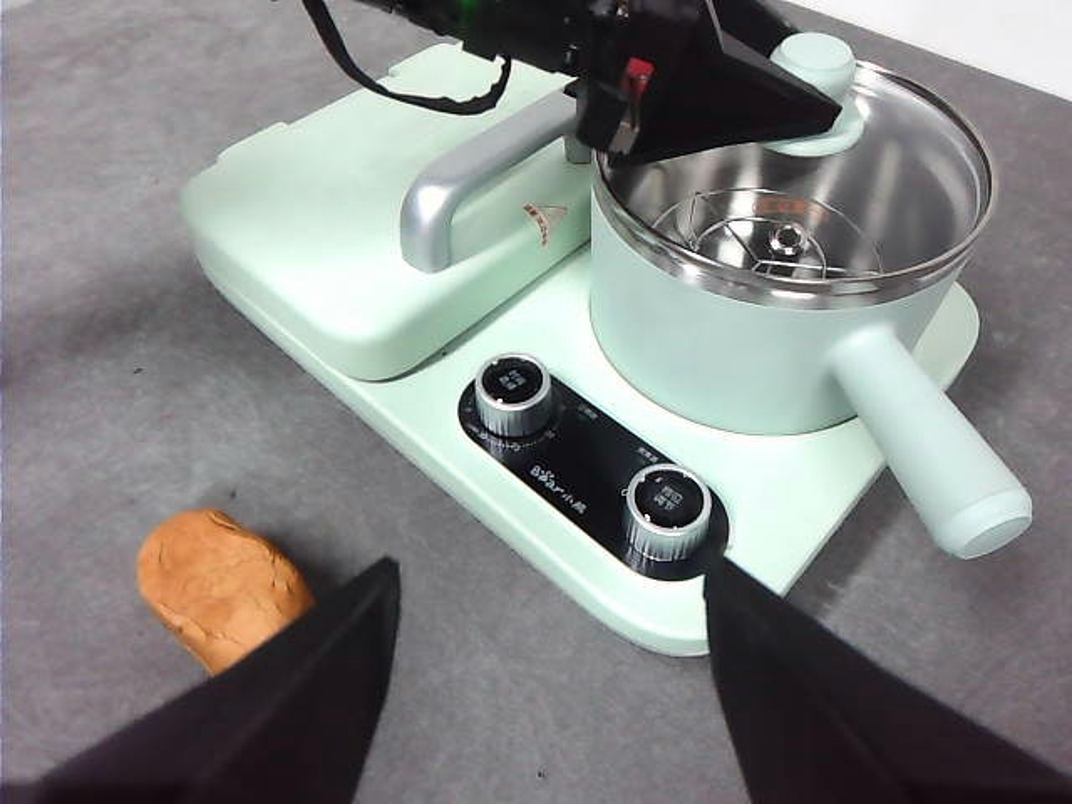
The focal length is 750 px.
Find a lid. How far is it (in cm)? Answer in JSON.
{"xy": [767, 242], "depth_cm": 35.4}
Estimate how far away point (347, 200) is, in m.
0.380
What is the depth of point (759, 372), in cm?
29.9
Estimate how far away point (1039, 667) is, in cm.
32.0
